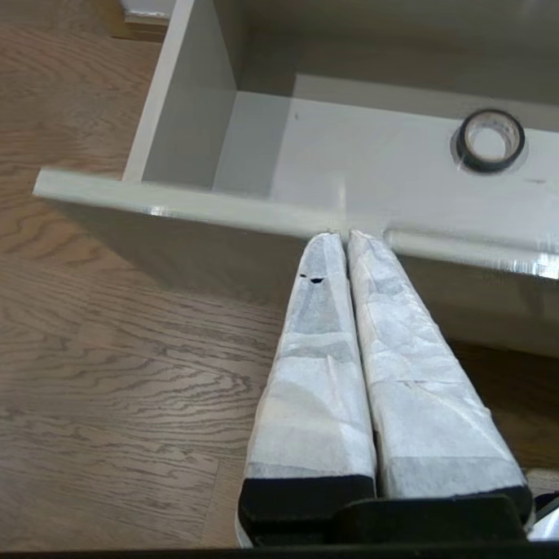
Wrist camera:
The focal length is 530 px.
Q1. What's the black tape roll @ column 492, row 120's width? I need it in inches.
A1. Around 2.5 in

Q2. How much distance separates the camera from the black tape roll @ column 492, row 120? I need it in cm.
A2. Around 54.3 cm

